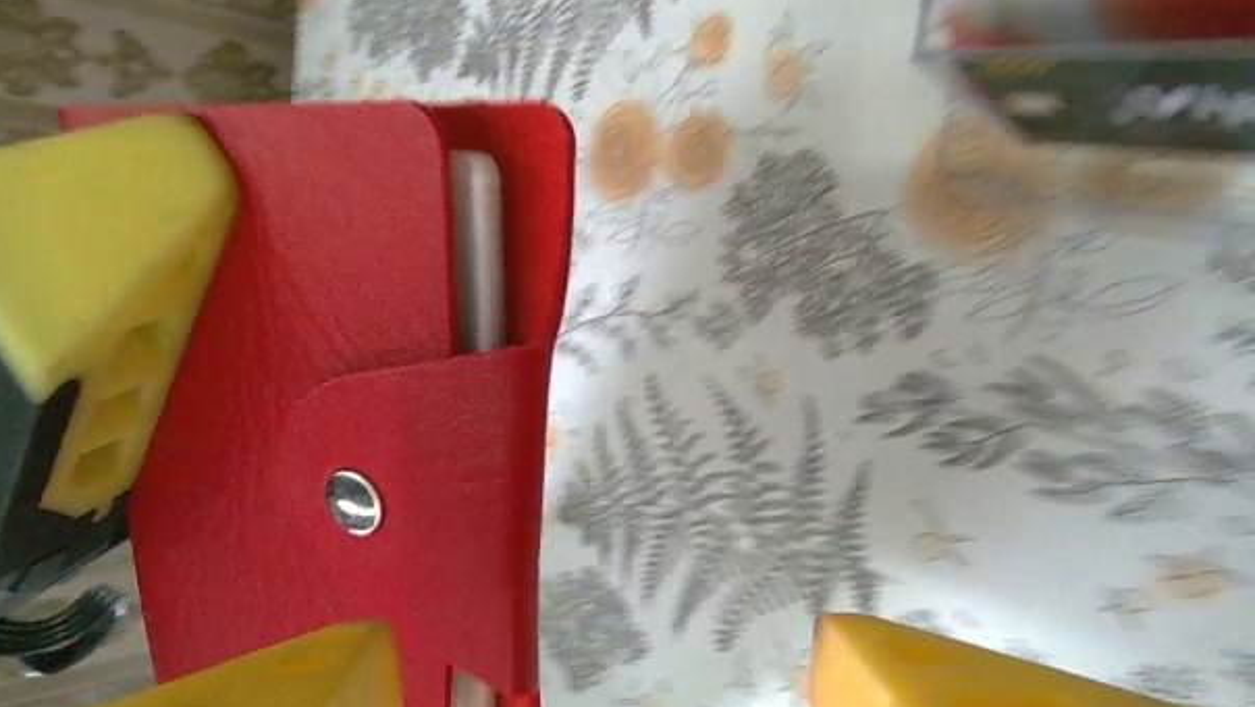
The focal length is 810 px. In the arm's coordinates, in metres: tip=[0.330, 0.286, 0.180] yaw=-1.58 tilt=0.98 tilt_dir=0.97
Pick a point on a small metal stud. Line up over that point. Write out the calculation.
Small metal stud: pixel (352, 495)
Going straight down, the gripper lands at: (1126, 504)
Gap right in the picture ≈ -0.038 m
Gap up in the picture ≈ 0.016 m
Picture right, in the arm's axes = (cos(yaw), sin(yaw)) = (cos(-1.58), sin(-1.58)) = (-0.009, -1.000)
Picture up, in the arm's axes = (-sin(yaw), cos(yaw)) = (1.000, -0.009)
Move = gap right × picture right + gap up × picture up = -0.038 × (-0.009, -1.000) + 0.016 × (1.000, -0.009) = (0.016, 0.038) m
Target = tip + move = (0.330, 0.286) + (0.016, 0.038) = (0.346, 0.324) m
Distance to move = √(0.016² + 0.038²) = 0.041 m
Lined up already (within 0.02 m)? 0.041 ≥ 0.02, so no
